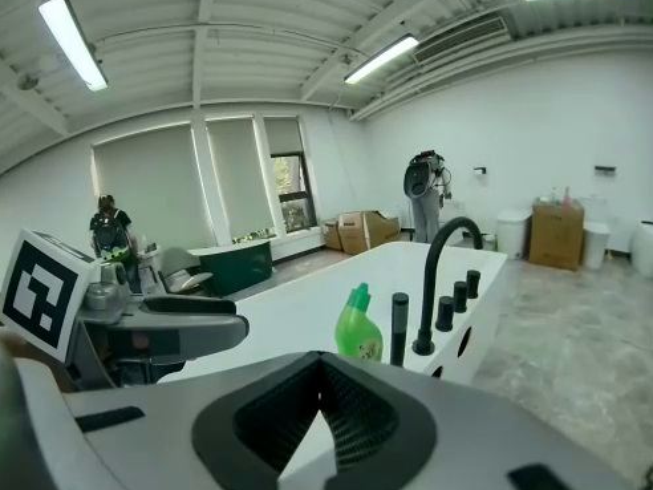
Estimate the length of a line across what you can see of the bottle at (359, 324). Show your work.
Real span ≈ 5.6 cm
Edge pixels: (335, 330), (373, 321)
Span in the image = √((373 − 335)² + (330 − 321)²) = 39 px
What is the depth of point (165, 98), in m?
1.846
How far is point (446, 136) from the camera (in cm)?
253.6
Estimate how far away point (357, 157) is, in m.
3.761
